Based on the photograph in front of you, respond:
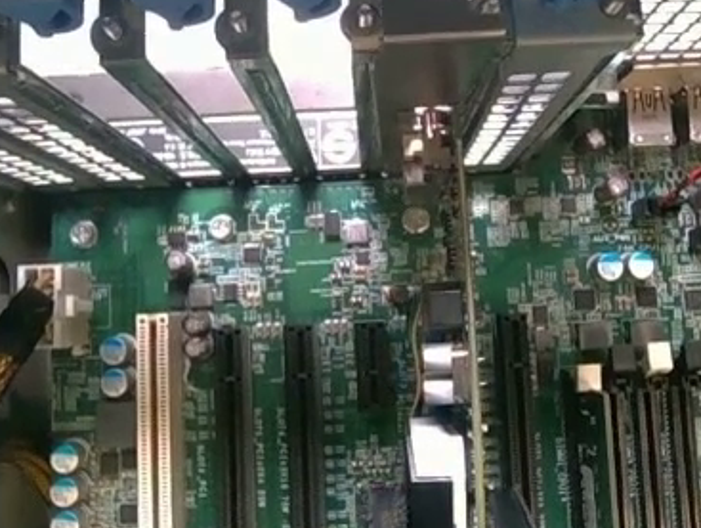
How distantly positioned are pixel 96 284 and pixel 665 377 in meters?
0.17

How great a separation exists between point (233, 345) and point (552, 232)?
0.330ft

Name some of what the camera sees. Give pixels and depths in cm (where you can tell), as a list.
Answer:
- black memory sticks (646, 450): 21.7 cm
- gpu (446, 370)

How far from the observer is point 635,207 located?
223 millimetres

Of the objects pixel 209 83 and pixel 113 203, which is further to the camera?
pixel 113 203

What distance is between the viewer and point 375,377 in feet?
0.72

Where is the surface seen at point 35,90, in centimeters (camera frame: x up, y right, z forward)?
(3.1, -5.6, 13.5)

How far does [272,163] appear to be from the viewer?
0.21 m

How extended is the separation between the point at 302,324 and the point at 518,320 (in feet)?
0.21

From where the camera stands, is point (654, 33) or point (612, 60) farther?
point (654, 33)

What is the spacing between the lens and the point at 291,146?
0.618ft

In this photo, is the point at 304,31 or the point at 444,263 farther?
the point at 444,263

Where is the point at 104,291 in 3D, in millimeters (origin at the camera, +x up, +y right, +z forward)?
(-8, -73, 228)

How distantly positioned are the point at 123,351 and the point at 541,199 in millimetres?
131

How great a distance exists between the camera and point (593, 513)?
218mm

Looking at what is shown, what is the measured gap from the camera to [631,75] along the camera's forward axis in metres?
0.20

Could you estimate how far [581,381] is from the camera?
0.663 ft

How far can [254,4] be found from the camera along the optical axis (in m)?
0.12
